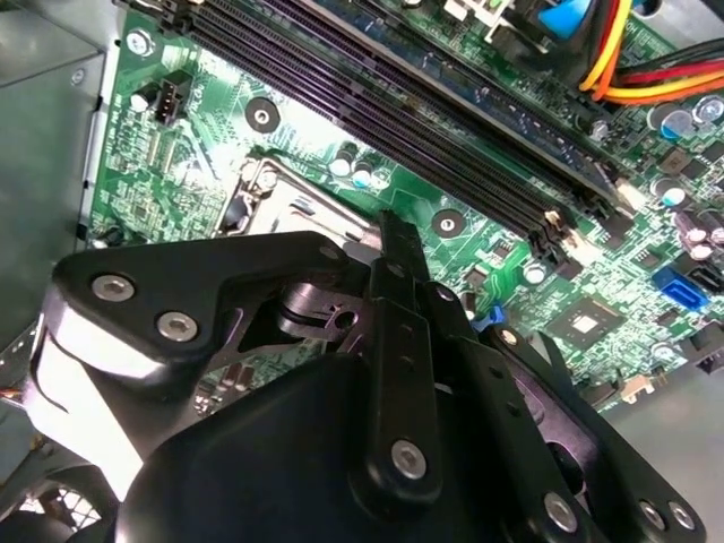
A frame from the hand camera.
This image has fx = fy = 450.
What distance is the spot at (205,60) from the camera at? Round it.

About 14 centimetres

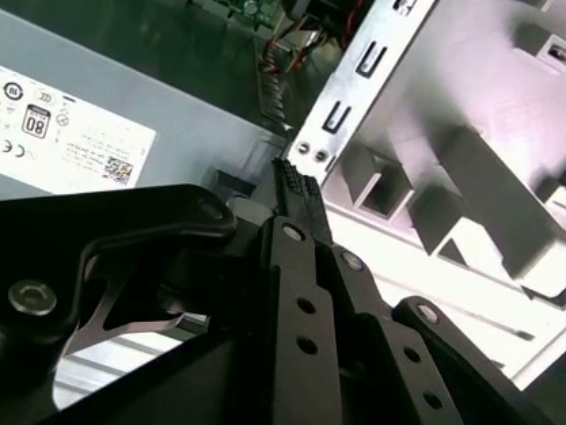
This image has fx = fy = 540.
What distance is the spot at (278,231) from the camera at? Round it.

About 12 centimetres

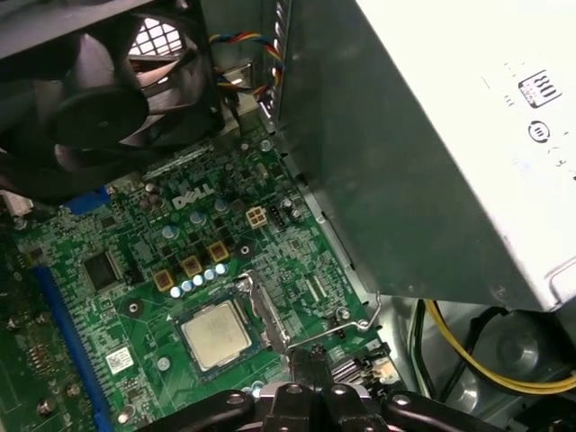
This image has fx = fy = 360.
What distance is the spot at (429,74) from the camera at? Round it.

About 10 centimetres

